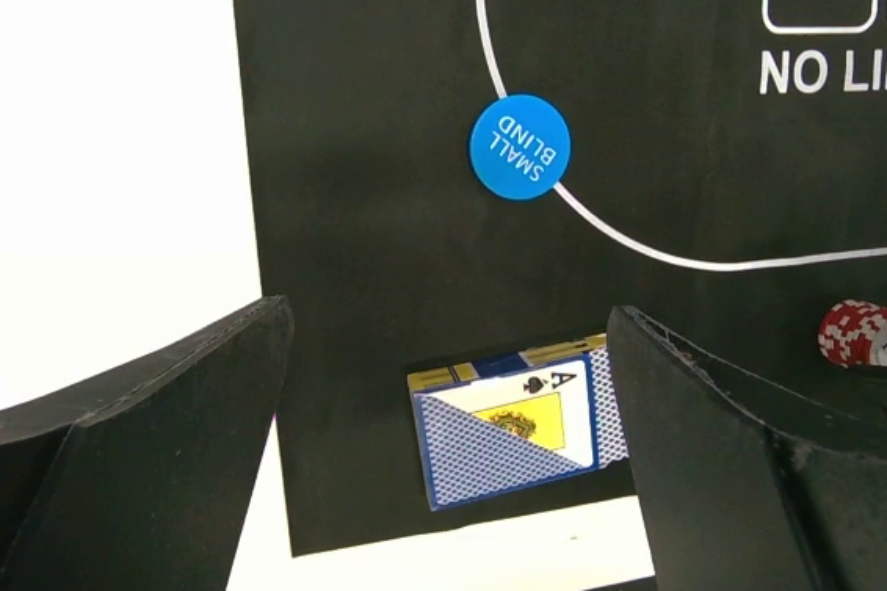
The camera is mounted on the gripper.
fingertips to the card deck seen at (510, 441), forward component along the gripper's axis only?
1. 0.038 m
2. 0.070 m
1
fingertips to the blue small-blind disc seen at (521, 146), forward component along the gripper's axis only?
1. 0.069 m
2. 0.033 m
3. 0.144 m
3
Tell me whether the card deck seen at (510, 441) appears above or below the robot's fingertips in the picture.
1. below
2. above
1
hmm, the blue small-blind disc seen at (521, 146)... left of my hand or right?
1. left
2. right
2
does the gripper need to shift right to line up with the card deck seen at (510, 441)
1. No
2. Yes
2
